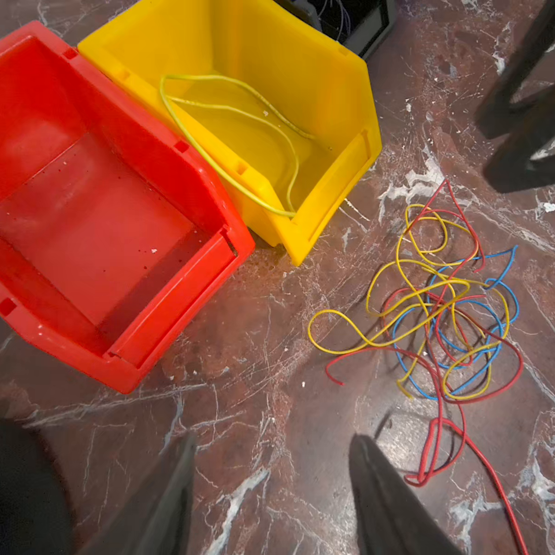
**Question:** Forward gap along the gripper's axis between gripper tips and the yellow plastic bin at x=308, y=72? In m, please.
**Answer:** 0.21m from the fingertips.

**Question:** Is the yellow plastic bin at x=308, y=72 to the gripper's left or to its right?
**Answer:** I'm going with right.

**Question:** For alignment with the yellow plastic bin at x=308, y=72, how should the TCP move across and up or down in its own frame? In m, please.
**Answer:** Shift 0.03m to the right and 0.11m up.

